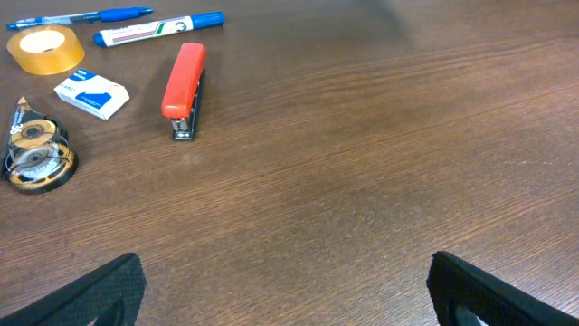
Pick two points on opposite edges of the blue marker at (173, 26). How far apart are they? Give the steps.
Real size ≈ 13.7 cm
Edges: (94, 40), (223, 18)
Size in the image = √((223 − 94)² + (40 − 18)²) = 131 px
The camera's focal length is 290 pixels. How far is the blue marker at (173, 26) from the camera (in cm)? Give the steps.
Depth = focal length × real size ÷ size in the image = 290 × 13.7 ÷ 131 = 30.3 cm
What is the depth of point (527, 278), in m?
0.21
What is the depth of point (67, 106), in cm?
25.8
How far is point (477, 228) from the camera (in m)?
0.23
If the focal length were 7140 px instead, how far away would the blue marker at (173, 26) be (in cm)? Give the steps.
Depth = focal length × real size ÷ size in the image = 7140 × 13.7 ÷ 131 = 746.7 cm
